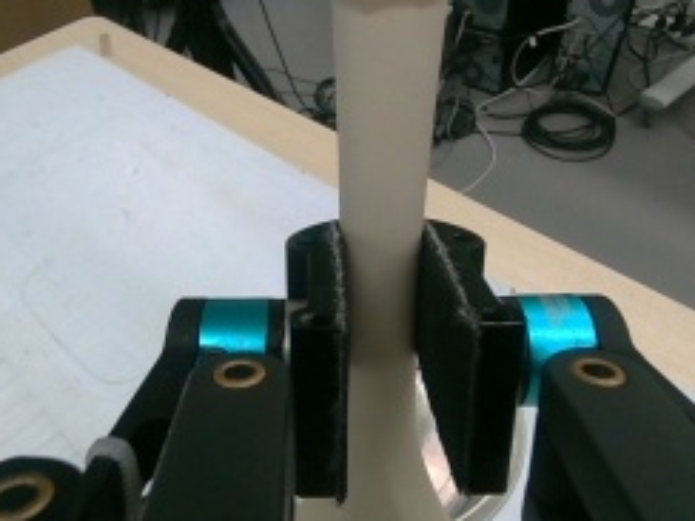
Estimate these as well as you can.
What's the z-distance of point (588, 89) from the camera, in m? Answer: 1.70 m
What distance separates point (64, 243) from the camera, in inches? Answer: 19 in
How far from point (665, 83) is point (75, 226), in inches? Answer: 61 in
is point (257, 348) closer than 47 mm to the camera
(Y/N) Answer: N
